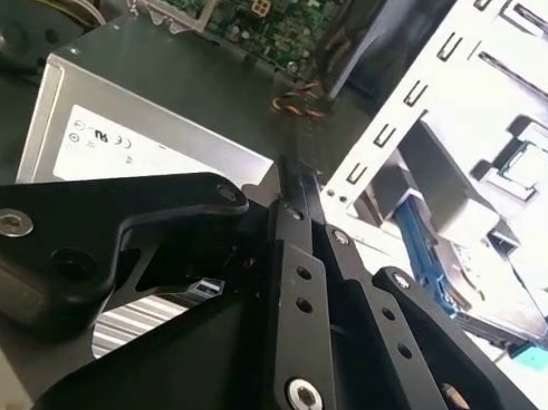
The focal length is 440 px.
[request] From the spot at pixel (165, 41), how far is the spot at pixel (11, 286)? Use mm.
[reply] 245 millimetres
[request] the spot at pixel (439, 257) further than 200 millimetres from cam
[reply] yes
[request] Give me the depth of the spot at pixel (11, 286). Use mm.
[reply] 64 millimetres
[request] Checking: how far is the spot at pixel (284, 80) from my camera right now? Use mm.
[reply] 342 millimetres
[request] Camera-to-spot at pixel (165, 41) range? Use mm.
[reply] 278 millimetres
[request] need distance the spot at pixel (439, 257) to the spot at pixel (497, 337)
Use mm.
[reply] 62 millimetres
